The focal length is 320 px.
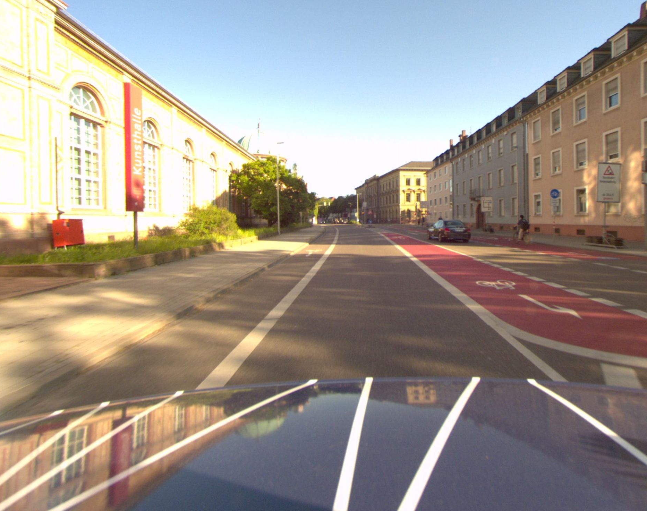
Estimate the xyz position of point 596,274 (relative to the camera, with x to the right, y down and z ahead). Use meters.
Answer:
(7.52, 0.56, 7.75)

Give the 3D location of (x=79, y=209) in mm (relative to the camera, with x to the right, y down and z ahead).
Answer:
(-10836, -2233, 16072)

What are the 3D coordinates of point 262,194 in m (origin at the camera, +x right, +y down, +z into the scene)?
(-5.93, -6.32, 32.97)

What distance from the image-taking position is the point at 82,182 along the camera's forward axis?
53.2 ft

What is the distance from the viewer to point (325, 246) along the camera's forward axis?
1903cm

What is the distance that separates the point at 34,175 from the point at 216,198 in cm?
1960

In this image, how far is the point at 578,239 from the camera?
63.5 feet

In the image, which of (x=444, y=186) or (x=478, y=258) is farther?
(x=444, y=186)

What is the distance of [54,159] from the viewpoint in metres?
13.2

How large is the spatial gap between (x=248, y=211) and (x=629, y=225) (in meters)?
37.8

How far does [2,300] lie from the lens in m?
7.25

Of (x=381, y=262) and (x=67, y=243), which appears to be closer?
(x=381, y=262)

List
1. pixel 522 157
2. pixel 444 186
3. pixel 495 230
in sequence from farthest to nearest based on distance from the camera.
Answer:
1. pixel 444 186
2. pixel 495 230
3. pixel 522 157

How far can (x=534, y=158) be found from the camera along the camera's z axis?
2584cm

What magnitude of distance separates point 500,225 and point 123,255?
34656mm

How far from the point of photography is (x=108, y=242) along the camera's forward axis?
55.7ft

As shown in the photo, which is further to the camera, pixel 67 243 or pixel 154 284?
pixel 67 243

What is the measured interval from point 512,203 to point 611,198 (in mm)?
17730

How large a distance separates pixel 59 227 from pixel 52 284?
17.6 feet

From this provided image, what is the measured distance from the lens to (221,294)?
7.65 meters

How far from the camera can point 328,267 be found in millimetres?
10927

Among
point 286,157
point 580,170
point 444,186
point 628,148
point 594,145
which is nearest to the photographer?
point 628,148

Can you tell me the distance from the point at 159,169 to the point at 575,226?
97.8 ft
